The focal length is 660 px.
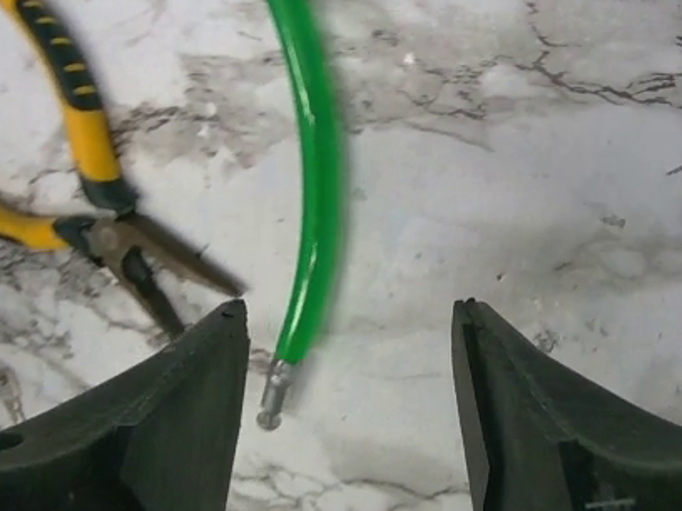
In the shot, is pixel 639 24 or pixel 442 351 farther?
pixel 442 351

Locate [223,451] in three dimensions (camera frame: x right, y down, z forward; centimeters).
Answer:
(-2.2, 3.7, 12.8)

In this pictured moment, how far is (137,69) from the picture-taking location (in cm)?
24.7

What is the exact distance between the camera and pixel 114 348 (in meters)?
0.300

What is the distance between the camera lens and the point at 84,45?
0.256m

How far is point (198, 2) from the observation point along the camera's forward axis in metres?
0.224

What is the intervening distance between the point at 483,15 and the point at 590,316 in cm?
9.1

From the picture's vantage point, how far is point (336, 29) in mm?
201

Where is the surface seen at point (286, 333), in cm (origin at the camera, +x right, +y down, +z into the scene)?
(-1.8, 2.7, 23.0)

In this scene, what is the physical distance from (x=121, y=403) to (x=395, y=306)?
0.137 metres

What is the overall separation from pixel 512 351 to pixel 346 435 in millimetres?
151

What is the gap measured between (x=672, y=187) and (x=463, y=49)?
0.069m

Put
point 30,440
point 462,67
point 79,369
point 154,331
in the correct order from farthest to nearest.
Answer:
point 79,369
point 154,331
point 462,67
point 30,440

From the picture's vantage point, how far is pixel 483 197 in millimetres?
193

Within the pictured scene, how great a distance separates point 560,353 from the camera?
0.195 metres

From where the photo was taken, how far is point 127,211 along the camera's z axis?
0.261 m

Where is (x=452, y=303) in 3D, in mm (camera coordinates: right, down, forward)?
(36, 15, 209)

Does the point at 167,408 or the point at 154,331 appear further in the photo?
the point at 154,331

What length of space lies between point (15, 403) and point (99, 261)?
13.1cm

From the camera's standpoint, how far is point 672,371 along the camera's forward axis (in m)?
0.180

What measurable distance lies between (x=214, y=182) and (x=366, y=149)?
6.5cm

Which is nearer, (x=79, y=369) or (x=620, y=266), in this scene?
(x=620, y=266)

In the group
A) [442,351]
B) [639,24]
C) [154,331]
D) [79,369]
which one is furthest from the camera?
[79,369]
